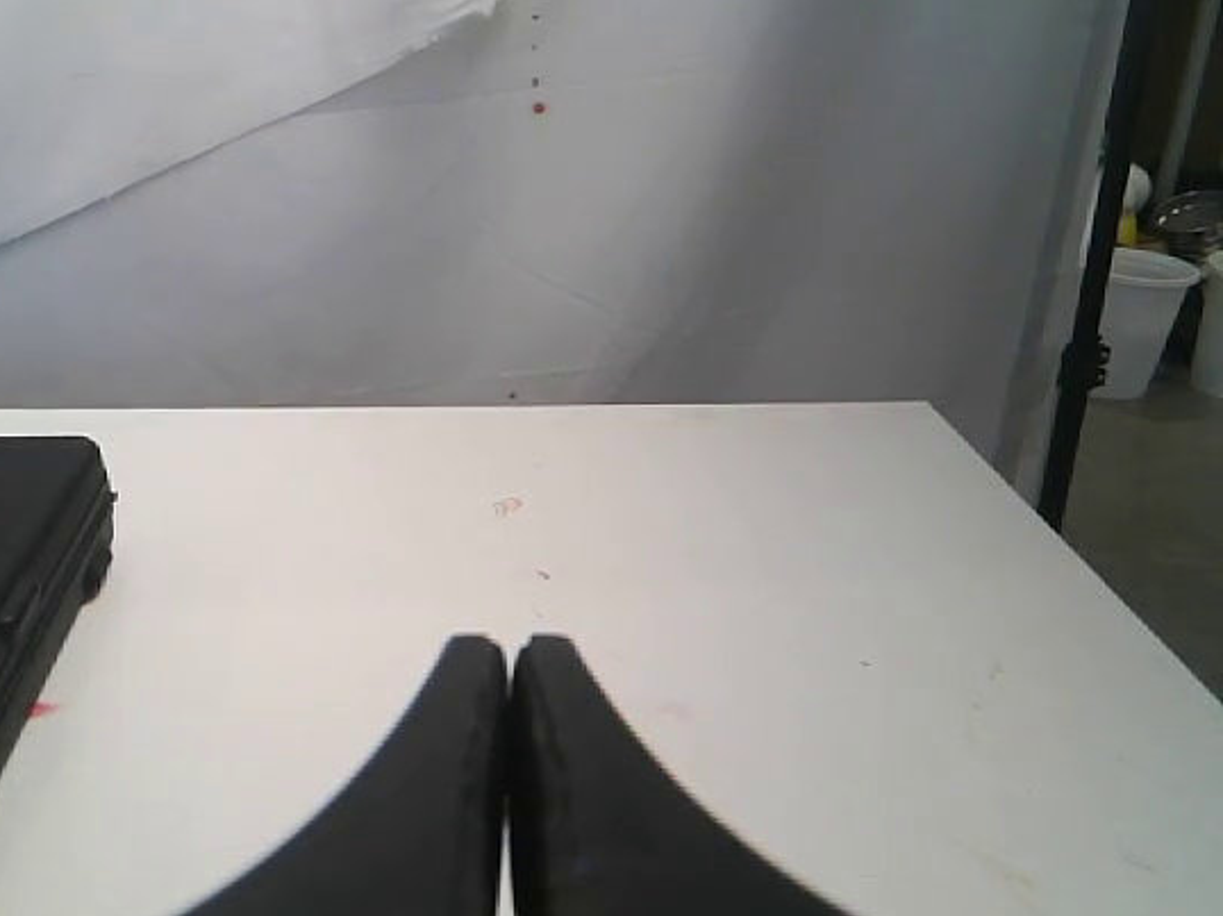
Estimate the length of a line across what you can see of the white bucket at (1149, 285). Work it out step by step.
Actual span ≈ 37.4 cm
Opposite edges: (1123, 399), (1160, 254)
Span in the image = √((1160 - 1123)² + (399 - 254)²) = 150 px
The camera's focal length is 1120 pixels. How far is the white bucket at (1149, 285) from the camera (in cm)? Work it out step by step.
Depth = focal length × actual span / span in the image = 1120 × 37.4 / 150 = 279.3 cm
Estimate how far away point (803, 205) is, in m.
0.962
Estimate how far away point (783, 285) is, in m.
0.992
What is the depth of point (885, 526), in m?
0.580
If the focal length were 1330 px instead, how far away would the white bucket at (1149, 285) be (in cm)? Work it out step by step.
Depth = focal length × actual span / span in the image = 1330 × 37.4 / 150 = 331.6 cm
